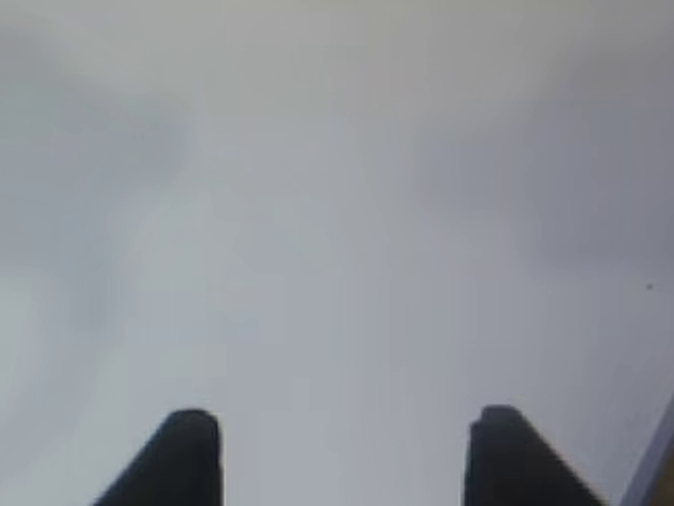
the spot at (415, 349) distance from lens:
293 millimeters
estimated 3D distance, the spot at (648, 251) to the spot at (415, 349):
77 millimeters
the spot at (648, 251) camera depth:
307 millimeters
camera depth of the spot at (494, 235):
299 millimeters
the spot at (608, 347) distance to camera:
303 millimeters
sensor-to-spot at (666, 390) distance:
305 millimeters
